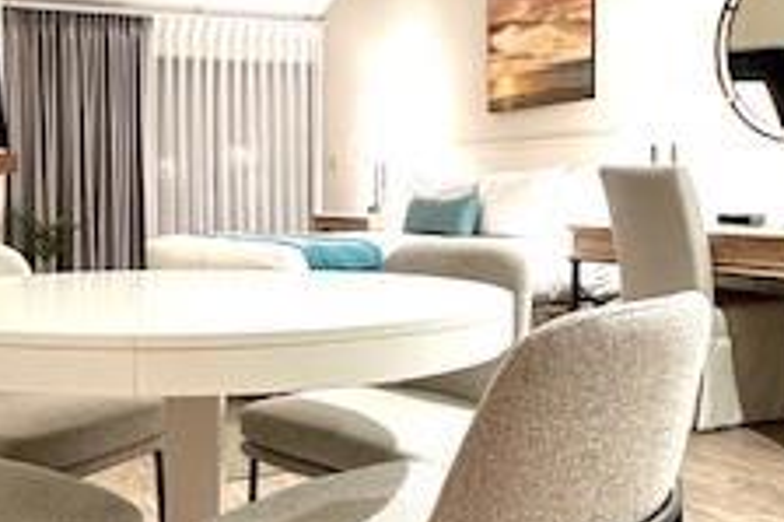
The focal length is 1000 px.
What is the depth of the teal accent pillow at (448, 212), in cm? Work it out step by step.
Opposite edges: (403, 222), (482, 210)
True size ≈ 43.6 cm
Apparent size = √((482 - 403)² + (222 - 210)²) = 80 px
Depth = focal length · true size / apparent size = 1000 · 43.6 / 80 = 545.0 cm
